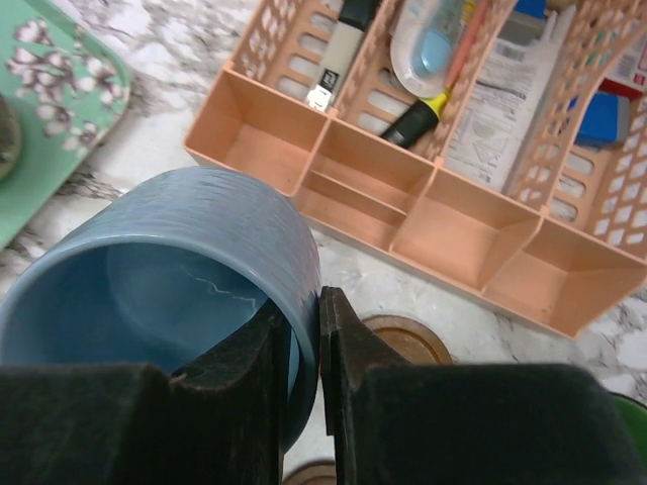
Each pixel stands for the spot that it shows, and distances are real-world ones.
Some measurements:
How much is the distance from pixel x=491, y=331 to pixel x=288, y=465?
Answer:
~207 mm.
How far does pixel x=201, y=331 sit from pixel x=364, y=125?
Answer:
~249 mm.
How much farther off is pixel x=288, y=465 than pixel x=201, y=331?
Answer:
~150 mm.
